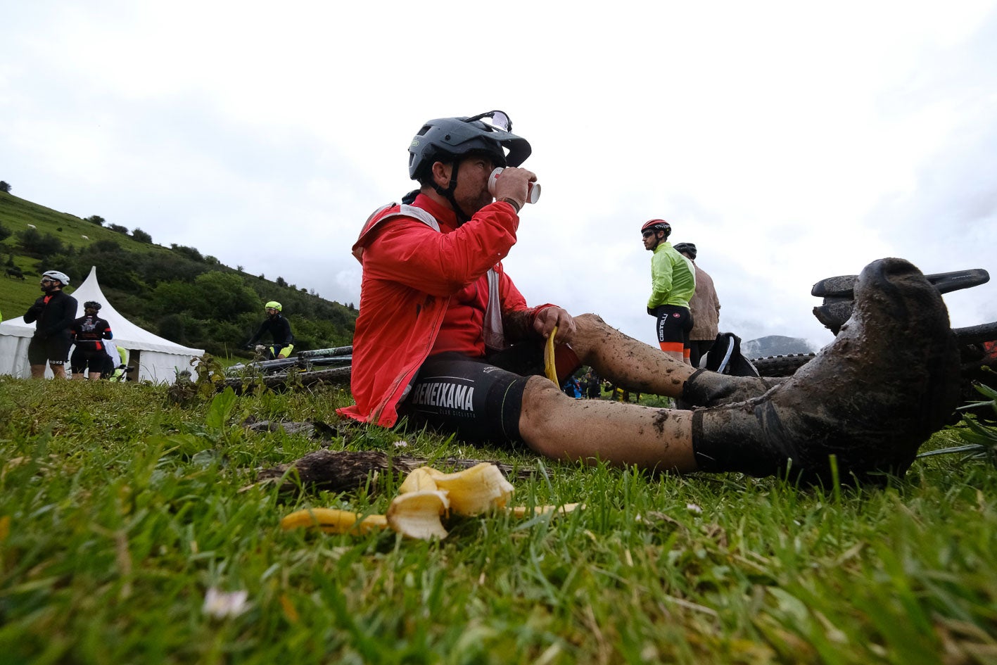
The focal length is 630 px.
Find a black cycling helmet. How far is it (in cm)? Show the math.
Pixel: (466, 141)
Endpoints: (409, 148), (525, 138)
Apparent size = sqrt((525 - 409)**2 + (148 - 138)**2) = 116 px
True size ~ 26.4 cm
Distance = focal length * true size / apparent size = 630 * 26.4 / 116 = 143.4 cm
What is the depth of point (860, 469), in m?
0.74
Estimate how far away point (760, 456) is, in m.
0.78
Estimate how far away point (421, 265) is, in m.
1.16
